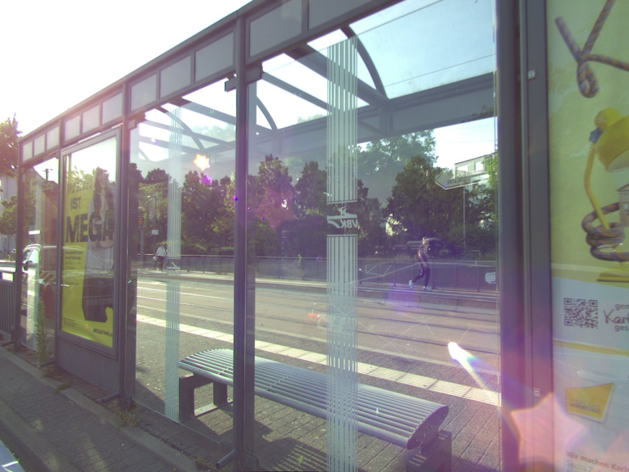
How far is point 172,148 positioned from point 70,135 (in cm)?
184

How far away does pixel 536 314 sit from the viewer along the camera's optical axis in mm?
9254

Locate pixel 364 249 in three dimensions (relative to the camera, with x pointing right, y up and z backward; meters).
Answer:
(3.61, -0.97, -29.04)

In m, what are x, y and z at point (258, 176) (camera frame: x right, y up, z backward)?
(-0.32, 0.33, -2.20)

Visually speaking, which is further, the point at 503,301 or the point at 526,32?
the point at 503,301

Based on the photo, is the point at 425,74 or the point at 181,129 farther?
the point at 181,129

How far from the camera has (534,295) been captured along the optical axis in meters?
11.6

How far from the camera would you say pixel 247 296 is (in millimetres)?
13140

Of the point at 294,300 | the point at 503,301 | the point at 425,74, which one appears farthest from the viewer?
the point at 294,300

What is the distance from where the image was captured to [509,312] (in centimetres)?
956

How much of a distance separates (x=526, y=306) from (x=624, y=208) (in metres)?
9.30

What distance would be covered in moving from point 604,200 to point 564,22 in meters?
0.54

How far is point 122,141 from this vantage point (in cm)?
298

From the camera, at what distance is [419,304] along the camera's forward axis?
10858 millimetres

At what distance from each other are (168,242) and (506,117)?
217cm

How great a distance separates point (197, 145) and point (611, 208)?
15.5 feet

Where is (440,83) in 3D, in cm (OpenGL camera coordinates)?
(49, 58, -158)

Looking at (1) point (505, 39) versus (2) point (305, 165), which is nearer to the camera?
(1) point (505, 39)

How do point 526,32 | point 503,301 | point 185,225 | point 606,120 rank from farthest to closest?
point 503,301 → point 185,225 → point 526,32 → point 606,120

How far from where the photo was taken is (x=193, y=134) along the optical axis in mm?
2750

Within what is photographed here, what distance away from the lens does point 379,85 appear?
1609 mm

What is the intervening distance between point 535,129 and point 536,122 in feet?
0.28

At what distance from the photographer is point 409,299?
437 inches
